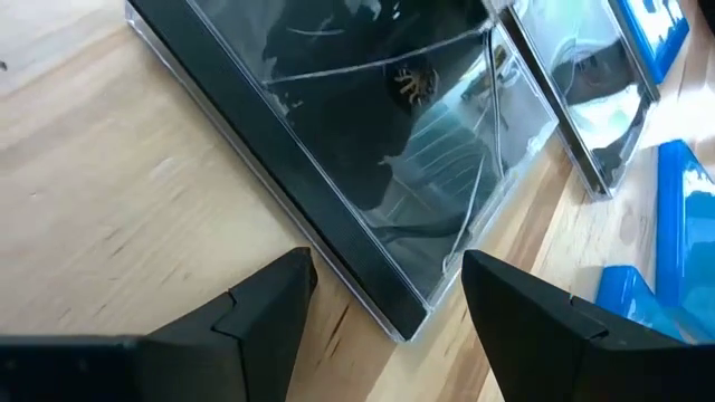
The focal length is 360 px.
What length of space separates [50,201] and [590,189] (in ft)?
0.790

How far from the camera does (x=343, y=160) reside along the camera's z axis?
11.8 cm

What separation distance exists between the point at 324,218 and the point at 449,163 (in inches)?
2.39

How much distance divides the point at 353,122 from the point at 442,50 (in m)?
0.060

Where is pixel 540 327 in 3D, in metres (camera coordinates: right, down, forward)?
(0.035, 0.024, 0.070)

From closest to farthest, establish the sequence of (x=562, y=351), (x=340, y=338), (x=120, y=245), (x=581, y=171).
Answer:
1. (x=562, y=351)
2. (x=120, y=245)
3. (x=340, y=338)
4. (x=581, y=171)

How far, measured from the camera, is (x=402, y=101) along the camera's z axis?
5.33 inches

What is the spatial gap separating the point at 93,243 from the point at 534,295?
0.098m

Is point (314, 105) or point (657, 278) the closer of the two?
point (314, 105)

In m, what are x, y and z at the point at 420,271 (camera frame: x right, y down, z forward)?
(0.021, 0.024, 0.127)

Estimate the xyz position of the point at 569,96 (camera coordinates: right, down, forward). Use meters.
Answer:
(0.120, -0.062, 0.205)

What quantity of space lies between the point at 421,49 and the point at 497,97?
47 millimetres

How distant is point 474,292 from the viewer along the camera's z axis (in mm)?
98

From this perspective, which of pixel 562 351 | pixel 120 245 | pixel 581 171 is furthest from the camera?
pixel 581 171

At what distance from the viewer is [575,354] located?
0.061 meters

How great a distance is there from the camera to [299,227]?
0.110 m

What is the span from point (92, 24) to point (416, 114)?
4.00 inches

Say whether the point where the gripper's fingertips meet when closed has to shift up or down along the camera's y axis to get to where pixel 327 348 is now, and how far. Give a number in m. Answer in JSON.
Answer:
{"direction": "down", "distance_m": 0.024}

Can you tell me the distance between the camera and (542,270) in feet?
0.552

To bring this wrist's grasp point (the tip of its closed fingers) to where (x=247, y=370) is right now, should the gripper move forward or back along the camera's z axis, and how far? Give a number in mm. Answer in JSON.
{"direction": "back", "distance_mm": 49}

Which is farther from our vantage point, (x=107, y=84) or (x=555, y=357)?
(x=107, y=84)

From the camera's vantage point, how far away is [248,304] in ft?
0.226

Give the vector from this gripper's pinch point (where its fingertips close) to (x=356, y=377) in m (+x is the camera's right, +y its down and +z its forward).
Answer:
(-0.011, 0.034, 0.000)

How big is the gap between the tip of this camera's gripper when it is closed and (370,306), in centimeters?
1.7

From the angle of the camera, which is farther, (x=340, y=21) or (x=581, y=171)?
(x=581, y=171)

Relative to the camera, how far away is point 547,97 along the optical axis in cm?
19.2

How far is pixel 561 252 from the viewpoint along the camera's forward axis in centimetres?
18.0
